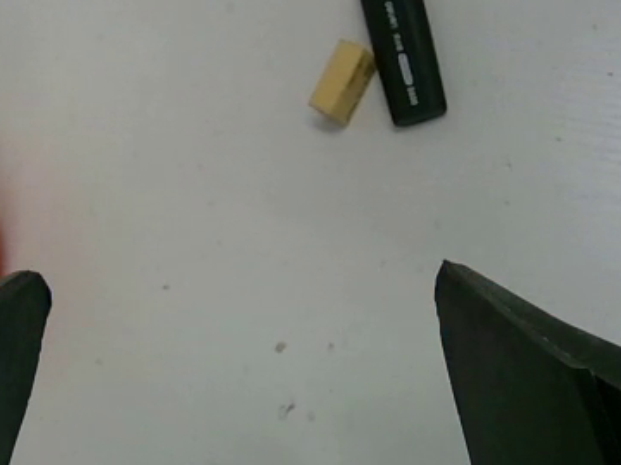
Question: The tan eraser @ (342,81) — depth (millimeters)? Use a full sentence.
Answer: From where the picture was taken, the tan eraser @ (342,81) is about 293 mm away.

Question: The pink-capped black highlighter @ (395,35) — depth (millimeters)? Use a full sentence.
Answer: From where the picture was taken, the pink-capped black highlighter @ (395,35) is about 291 mm away.

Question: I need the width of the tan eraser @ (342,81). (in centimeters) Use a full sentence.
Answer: The breadth of the tan eraser @ (342,81) is about 2.1 cm.

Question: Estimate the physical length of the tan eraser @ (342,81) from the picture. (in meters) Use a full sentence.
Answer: The span of the tan eraser @ (342,81) along its longest direction is 0.035 m.

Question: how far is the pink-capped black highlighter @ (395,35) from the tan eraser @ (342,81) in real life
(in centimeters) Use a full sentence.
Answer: The distance from the tan eraser @ (342,81) to the pink-capped black highlighter @ (395,35) is 3.0 cm.

